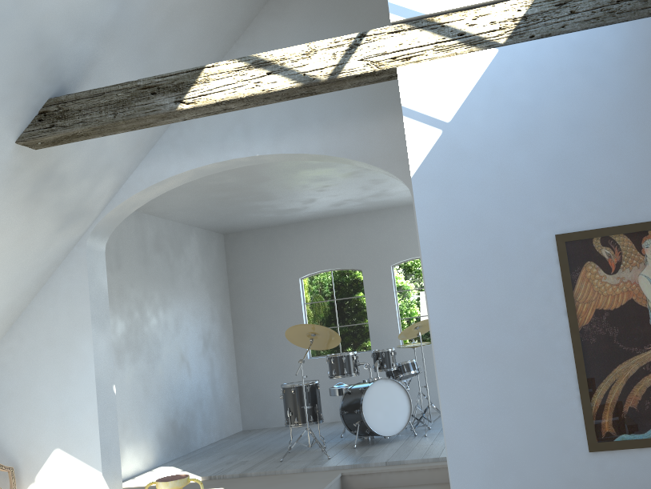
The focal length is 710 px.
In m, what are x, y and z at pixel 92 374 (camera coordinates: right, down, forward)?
(-1.77, 0.99, 5.48)

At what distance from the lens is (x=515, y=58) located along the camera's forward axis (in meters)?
3.59

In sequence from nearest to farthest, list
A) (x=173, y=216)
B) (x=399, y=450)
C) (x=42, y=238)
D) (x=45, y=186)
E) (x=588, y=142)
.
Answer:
(x=588, y=142)
(x=45, y=186)
(x=42, y=238)
(x=399, y=450)
(x=173, y=216)

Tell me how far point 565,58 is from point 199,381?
7.11 m

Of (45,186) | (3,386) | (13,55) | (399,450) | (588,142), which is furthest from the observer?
(399,450)

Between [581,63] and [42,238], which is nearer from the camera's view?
[581,63]

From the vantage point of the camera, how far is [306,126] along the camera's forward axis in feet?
17.1

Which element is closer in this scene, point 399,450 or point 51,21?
point 51,21

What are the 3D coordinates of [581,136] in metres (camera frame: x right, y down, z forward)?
(1.27, -0.54, 3.46)

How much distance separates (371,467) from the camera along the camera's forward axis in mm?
6590

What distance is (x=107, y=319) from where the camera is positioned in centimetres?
574

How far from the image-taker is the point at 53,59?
414 centimetres

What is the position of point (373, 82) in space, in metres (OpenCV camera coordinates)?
(0.27, -0.91, 3.97)

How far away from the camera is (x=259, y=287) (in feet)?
35.0

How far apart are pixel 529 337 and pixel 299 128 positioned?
2511 millimetres

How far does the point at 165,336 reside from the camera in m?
8.71

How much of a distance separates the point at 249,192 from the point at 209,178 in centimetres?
92

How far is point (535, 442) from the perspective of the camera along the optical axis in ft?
11.1

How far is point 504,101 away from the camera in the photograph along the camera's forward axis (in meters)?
3.58

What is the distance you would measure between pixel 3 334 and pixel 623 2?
4.97 m

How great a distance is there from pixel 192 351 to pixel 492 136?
21.7 feet

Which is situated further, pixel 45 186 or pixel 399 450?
pixel 399 450

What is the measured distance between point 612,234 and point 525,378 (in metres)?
0.82
